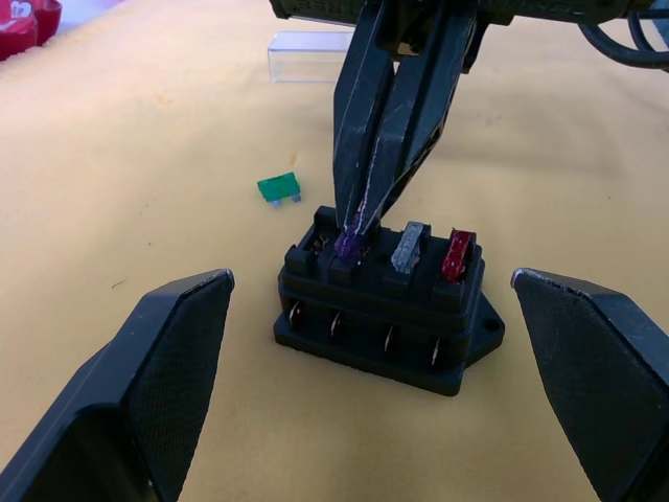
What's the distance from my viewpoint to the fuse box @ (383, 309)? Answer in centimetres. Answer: 12.5 centimetres
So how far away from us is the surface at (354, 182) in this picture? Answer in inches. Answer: 4.8 inches
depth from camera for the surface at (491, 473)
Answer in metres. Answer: 0.112 metres
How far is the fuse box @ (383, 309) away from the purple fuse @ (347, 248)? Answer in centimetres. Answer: 2.1 centimetres
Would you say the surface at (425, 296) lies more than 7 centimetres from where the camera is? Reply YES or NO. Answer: YES
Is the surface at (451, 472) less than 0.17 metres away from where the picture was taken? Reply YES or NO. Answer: YES
